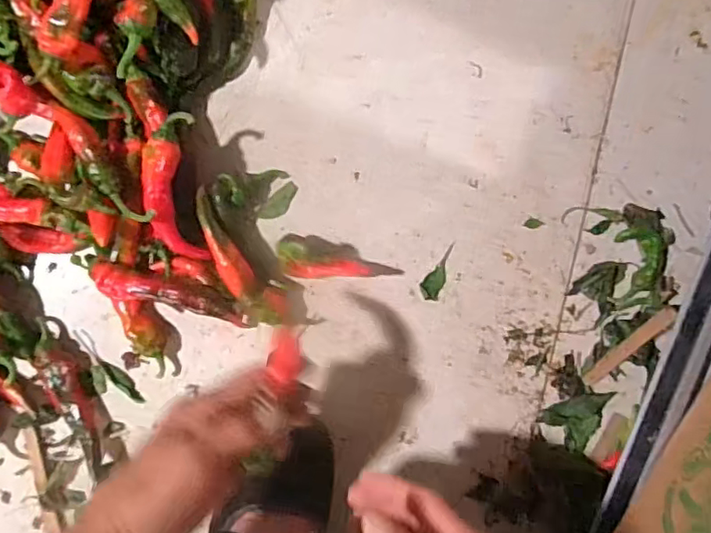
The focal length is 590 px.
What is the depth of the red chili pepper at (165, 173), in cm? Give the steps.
Edges: (166, 117), (192, 259)
Real size ≈ 11.0 cm
Size in the image = sqrt((192 - 166)^2 + (259 - 117)^2) = 144 px
Distance from the camera = focal length * real size / size in the image = 590 * 11.0 / 144 = 45.1 cm
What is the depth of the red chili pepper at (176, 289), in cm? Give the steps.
Edges: (89, 276), (238, 311)
Real size ≈ 12.0 cm
Size in the image = sqrt((238 - 89)^2 + (311 - 276)^2) = 153 px
Distance from the camera = focal length * real size / size in the image = 590 * 12.0 / 153 = 46.3 cm
